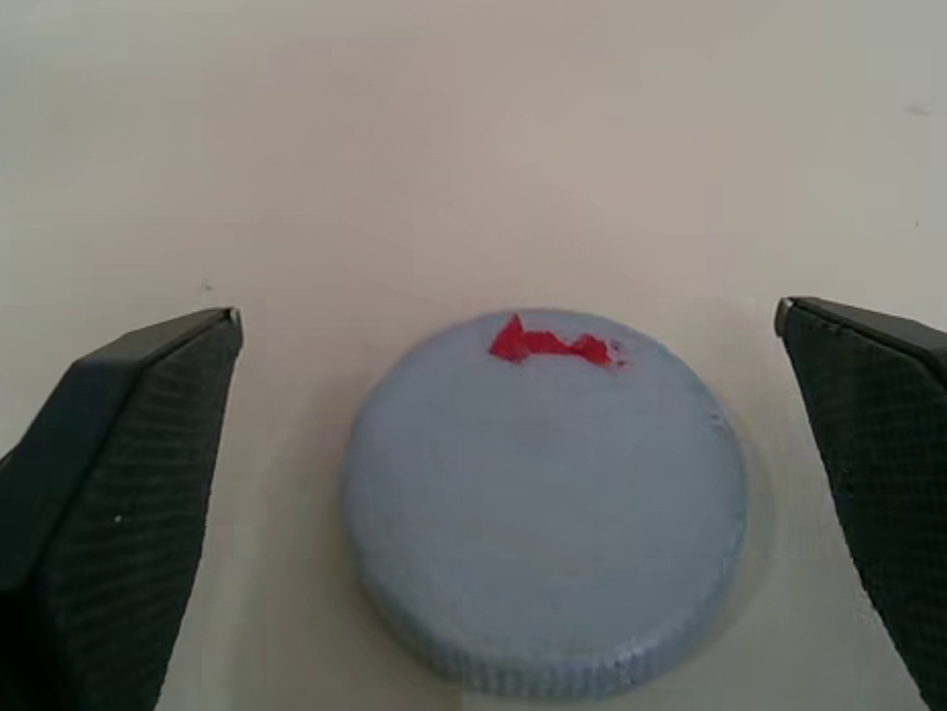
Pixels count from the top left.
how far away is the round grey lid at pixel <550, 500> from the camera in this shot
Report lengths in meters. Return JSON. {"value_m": 0.086}
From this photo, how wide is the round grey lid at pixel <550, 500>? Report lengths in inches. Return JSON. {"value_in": 1.8}
